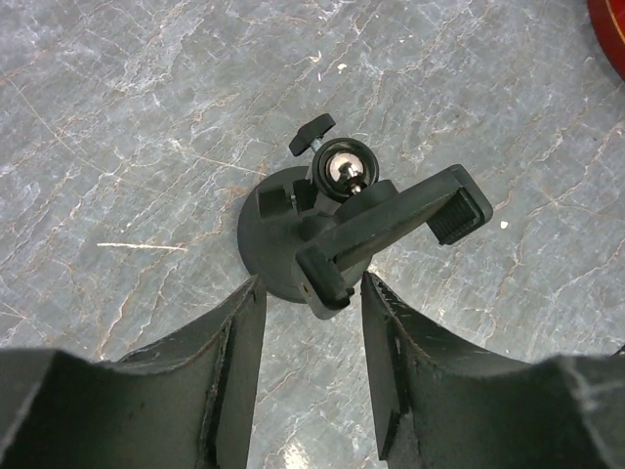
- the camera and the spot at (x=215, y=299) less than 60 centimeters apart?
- Yep
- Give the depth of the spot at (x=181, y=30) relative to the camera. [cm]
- 33.3 centimeters
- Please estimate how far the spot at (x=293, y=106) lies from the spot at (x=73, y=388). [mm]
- 324 millimeters
